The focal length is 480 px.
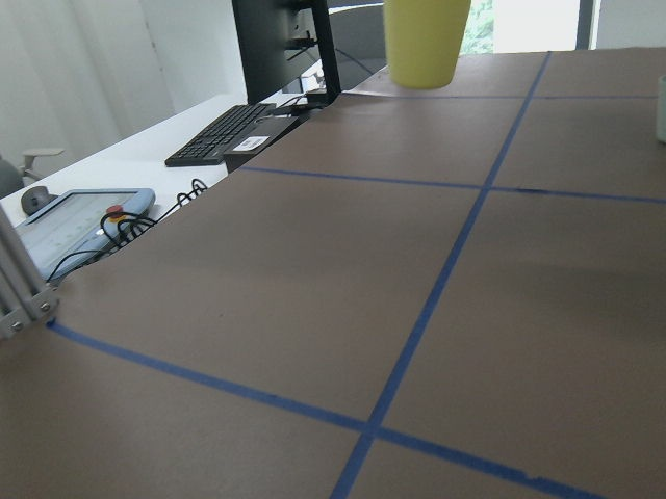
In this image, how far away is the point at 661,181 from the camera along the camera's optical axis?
57.5 centimetres

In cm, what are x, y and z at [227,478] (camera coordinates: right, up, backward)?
(-7.0, -15.1, -32.0)

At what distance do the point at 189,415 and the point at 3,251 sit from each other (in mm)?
257

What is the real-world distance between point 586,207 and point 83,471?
1.803 ft

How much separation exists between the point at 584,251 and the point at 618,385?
0.175 metres

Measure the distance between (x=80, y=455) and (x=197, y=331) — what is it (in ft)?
0.459

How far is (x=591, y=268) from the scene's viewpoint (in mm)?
455

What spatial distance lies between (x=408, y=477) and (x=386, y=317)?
0.156 metres

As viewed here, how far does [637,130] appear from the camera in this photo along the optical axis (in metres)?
0.709

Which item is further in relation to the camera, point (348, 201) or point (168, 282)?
point (348, 201)

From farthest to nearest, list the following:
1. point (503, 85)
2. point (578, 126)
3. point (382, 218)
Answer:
point (503, 85) > point (578, 126) > point (382, 218)

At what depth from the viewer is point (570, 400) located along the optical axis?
336 millimetres

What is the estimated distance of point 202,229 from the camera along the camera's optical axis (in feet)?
2.064

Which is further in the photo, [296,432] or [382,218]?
[382,218]

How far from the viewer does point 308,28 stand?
122.7 cm

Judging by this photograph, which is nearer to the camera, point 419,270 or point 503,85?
point 419,270

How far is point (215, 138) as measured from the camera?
1.223 metres

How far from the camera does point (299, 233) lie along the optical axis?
0.588 meters

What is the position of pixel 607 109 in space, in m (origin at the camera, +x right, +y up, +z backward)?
(0.451, 0.234, -0.793)

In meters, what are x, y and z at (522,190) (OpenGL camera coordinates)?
(0.237, 0.076, -0.602)

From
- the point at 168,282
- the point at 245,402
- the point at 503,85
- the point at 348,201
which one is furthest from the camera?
the point at 503,85

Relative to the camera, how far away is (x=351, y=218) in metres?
0.600

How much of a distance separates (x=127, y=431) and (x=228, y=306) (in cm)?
15.2
